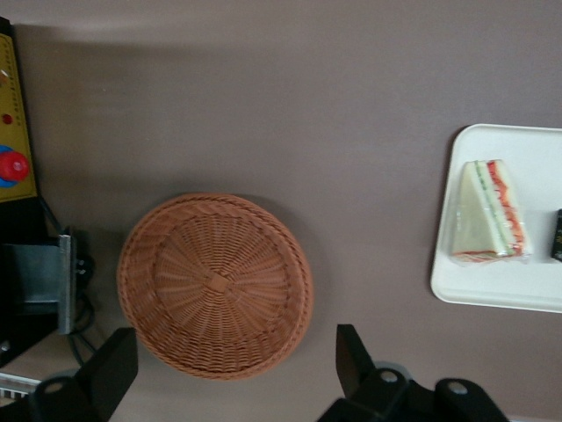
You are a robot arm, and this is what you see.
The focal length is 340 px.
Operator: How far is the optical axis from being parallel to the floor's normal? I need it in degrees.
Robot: 12
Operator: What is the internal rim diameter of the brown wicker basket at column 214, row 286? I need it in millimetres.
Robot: 273
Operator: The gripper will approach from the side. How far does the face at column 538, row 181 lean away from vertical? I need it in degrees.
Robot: 90
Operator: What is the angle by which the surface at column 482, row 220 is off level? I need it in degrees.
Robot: 89
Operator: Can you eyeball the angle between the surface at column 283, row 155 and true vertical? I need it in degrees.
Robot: 90
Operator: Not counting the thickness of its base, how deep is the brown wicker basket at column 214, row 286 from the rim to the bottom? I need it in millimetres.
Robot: 47
